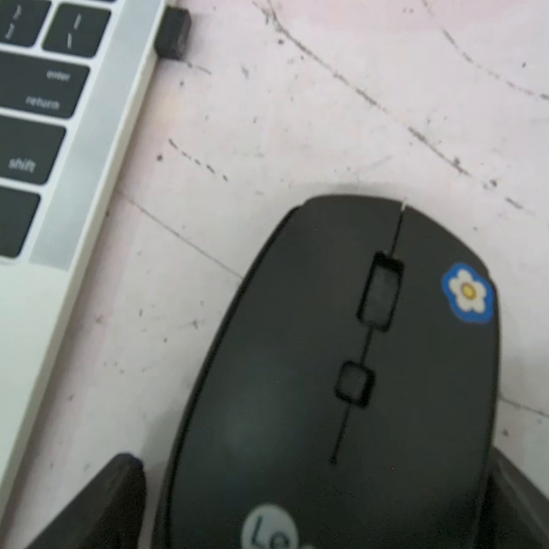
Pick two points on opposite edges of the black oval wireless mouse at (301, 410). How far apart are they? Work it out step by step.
Physical size ≈ 5.9 cm
Endpoints: (190, 396), (493, 434)
Apparent size = √((493 - 190)² + (434 - 396)²) = 305 px
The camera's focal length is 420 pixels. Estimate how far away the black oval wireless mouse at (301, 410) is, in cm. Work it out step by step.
Depth = focal length × physical size / apparent size = 420 × 5.9 / 305 = 8.1 cm
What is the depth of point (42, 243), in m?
0.105
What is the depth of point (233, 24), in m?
0.133
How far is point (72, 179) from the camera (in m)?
0.110
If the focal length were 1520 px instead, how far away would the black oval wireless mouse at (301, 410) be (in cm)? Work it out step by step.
Depth = focal length × physical size / apparent size = 1520 × 5.9 / 305 = 29.4 cm
